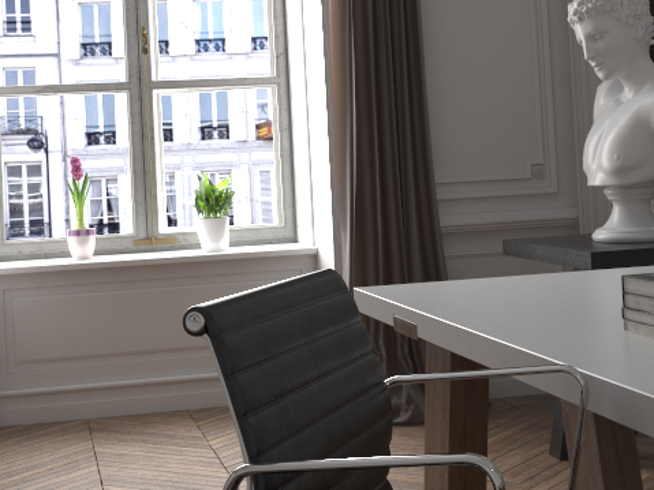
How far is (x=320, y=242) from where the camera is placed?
549 cm

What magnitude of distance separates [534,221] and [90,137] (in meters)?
4.04

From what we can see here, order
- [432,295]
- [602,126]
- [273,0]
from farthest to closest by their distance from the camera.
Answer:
[273,0] > [602,126] > [432,295]

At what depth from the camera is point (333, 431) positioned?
1717 millimetres

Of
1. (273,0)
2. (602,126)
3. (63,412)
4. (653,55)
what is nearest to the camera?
(602,126)

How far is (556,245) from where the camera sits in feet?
14.2

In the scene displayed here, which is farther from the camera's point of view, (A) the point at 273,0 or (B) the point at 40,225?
(B) the point at 40,225

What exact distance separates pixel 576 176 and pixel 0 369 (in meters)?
2.67

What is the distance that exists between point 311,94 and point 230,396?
4.05m

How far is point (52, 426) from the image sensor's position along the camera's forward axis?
207 inches

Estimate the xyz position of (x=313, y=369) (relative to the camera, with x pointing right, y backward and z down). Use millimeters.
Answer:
(-20, -1718, 173)

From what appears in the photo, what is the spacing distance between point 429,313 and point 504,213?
282cm

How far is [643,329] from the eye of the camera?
2.23m

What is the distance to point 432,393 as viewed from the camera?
9.56 ft

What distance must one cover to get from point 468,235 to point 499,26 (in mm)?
945

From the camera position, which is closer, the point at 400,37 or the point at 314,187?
the point at 400,37

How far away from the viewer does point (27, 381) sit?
5324 millimetres

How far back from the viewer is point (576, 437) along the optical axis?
187 centimetres

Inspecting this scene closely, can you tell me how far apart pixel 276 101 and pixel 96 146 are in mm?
2847

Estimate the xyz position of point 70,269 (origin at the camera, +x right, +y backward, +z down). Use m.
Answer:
(-1.13, -5.28, 0.11)

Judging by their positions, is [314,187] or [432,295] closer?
[432,295]

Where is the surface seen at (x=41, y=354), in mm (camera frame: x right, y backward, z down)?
(-1256, -5329, 478)

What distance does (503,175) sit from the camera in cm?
542
